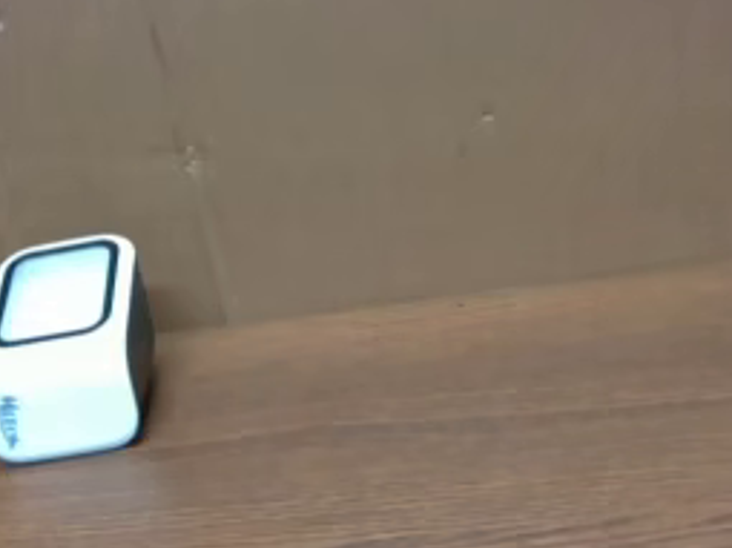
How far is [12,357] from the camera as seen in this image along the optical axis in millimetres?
496

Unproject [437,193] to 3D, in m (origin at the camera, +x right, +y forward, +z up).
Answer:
(0.045, 0.604, 0.050)

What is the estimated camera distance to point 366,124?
1.940ft

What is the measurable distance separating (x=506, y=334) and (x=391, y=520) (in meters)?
0.18

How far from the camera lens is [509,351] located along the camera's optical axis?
54.0 centimetres

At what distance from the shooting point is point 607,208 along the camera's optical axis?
0.60m

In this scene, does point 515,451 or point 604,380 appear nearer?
point 515,451

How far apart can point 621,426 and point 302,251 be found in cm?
25.7

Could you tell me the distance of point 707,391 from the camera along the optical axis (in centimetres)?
46.7

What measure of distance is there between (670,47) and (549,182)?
103 mm

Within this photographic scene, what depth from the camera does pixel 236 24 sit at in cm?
57.6

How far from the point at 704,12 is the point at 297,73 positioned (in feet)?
0.79

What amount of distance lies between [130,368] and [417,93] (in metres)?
0.24

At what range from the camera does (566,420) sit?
462 mm

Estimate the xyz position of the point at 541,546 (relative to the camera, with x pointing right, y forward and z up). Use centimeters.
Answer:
(7.1, 37.7, -11.2)

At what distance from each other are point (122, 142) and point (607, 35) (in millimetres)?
307

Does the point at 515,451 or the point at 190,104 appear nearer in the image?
the point at 515,451

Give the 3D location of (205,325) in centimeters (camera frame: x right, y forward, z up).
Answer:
(-11.3, 64.9, -3.7)

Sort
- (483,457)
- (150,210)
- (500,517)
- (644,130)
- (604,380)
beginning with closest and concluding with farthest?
(500,517), (483,457), (604,380), (644,130), (150,210)

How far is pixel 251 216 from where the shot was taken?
0.62 meters

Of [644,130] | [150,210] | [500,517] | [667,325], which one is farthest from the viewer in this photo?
[150,210]

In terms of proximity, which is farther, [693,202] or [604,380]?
[693,202]

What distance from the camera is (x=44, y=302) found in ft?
1.73
